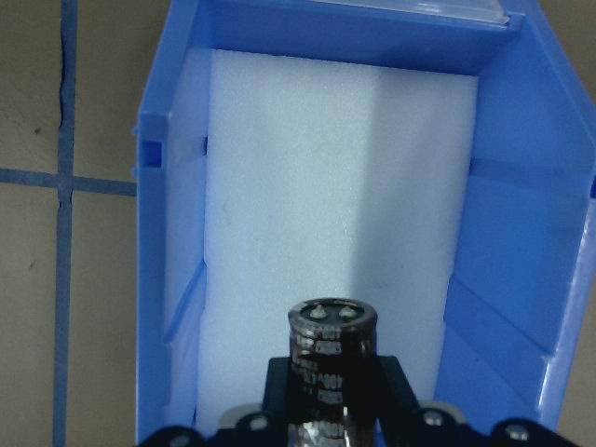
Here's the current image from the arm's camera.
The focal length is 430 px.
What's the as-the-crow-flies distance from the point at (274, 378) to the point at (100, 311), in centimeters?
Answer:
23.1
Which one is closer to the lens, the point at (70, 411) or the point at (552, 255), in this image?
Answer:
point at (552, 255)
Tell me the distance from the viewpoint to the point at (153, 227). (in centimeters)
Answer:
18.3
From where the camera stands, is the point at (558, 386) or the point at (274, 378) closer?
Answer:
point at (274, 378)
